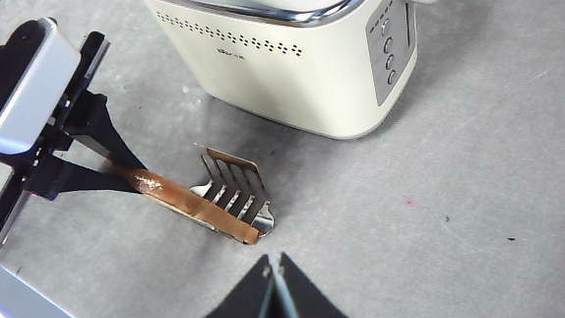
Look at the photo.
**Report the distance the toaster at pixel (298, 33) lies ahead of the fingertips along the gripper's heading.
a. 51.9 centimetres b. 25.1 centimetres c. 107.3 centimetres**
b

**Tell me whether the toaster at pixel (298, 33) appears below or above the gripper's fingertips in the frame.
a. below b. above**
b

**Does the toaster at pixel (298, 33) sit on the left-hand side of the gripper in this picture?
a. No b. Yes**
a

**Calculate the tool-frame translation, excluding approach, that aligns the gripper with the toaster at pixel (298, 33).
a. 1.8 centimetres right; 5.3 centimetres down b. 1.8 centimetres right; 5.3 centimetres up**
b

